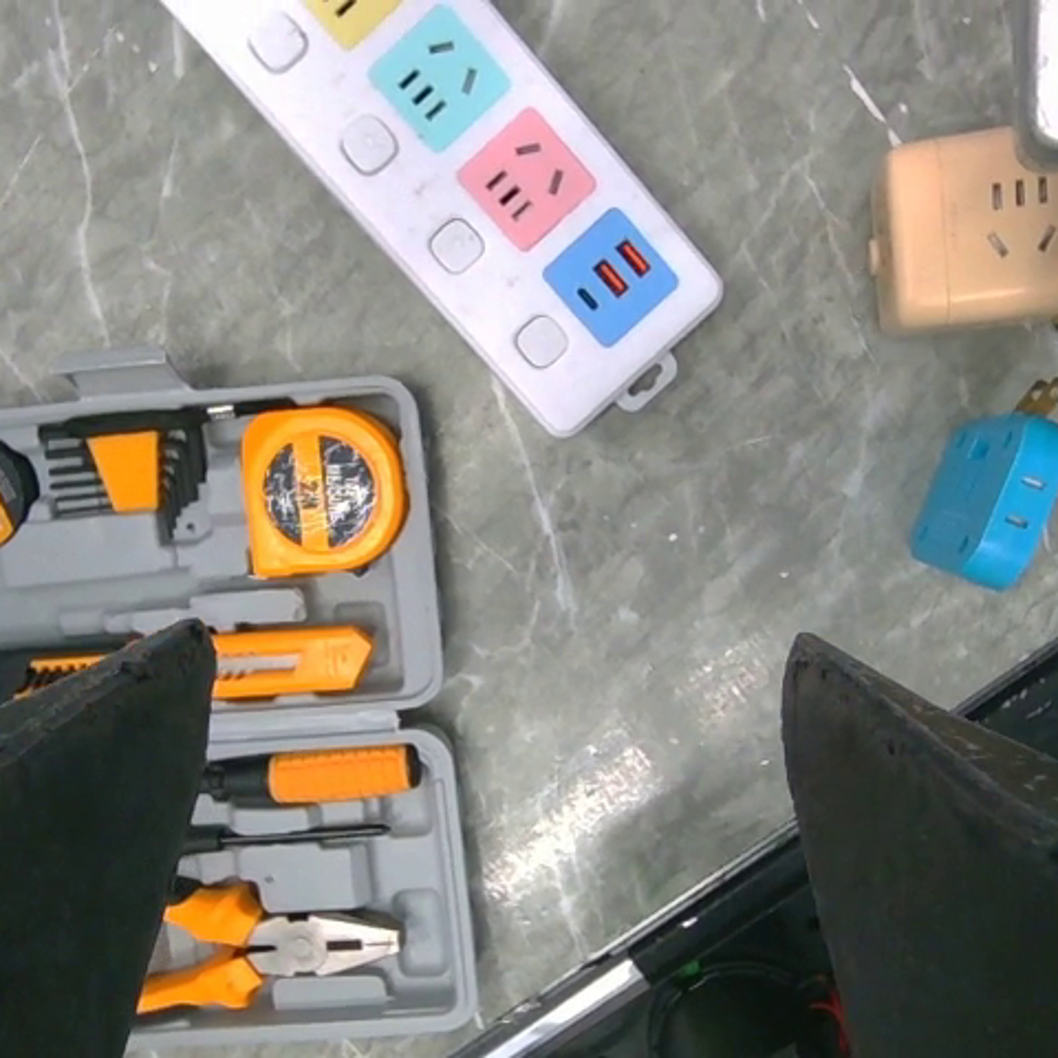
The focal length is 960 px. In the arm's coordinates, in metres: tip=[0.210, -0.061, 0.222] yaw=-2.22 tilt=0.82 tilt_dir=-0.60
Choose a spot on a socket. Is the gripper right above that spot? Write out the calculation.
Socket: pixel (523, 177)
Spot straight below the gripper: (550, 541)
Gap right in the picture: about -0.009 m
Gap up in the picture: about 0.123 m
Picture right, in the arm's axes = (cos(yaw), sin(yaw)) = (cos(-2.22), sin(-2.22)) = (-0.605, -0.797)
Picture up, in the arm's axes = (-sin(yaw), cos(yaw)) = (0.797, -0.605)
Move = gap right * picture right + gap up * picture up = -0.009 * (-0.605, -0.797) + 0.123 * (0.797, -0.605) = (0.103, -0.067) m
New position = tip + move = (0.210, -0.061) + (0.103, -0.067) = (0.313, -0.128) m
Length of the move = sqrt(0.103^2 + (-0.067)^2) = 0.123 m
Lined up (within 0.02 m)? 0.123 >= 0.02, so no
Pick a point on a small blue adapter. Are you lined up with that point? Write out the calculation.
Small blue adapter: pixel (997, 483)
Spot straight below the gripper: (550, 541)
Gap right in the picture: about 0.141 m
Gap up in the picture: about 0.024 m
Picture right, in the arm's axes = (cos(yaw), sin(yaw)) = (cos(-2.22), sin(-2.22)) = (-0.605, -0.797)
Picture up, in the arm's axes = (-sin(yaw), cos(yaw)) = (0.797, -0.605)
Move = gap right * picture right + gap up * picture up = 0.141 * (-0.605, -0.797) + 0.024 * (0.797, -0.605) = (-0.066, -0.127) m
New position = tip + move = (0.210, -0.061) + (-0.066, -0.127) = (0.144, -0.188) m
Length of the move = sqrt((-0.066)^2 + (-0.127)^2) = 0.143 m
Lined up (within 0.02 m)? 0.143 >= 0.02, so no
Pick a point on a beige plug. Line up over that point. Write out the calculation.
Beige plug: pixel (977, 258)
Spot straight below the gripper: (550, 541)
Gap right in the picture: about 0.130 m
Gap up in the picture: about 0.093 m
Picture right, in the arm's axes = (cos(yaw), sin(yaw)) = (cos(-2.22), sin(-2.22)) = (-0.605, -0.797)
Picture up, in the arm's axes = (-sin(yaw), cos(yaw)) = (0.797, -0.605)
Move = gap right * picture right + gap up * picture up = 0.130 * (-0.605, -0.797) + 0.093 * (0.797, -0.605) = (-0.005, -0.160) m
New position = tip + move = (0.210, -0.061) + (-0.005, -0.160) = (0.205, -0.221) m
Length of the move = sqrt((-0.005)^2 + (-0.160)^2) = 0.160 m
Lined up before the move (within 0.02 m)? 0.160 >= 0.02, so no
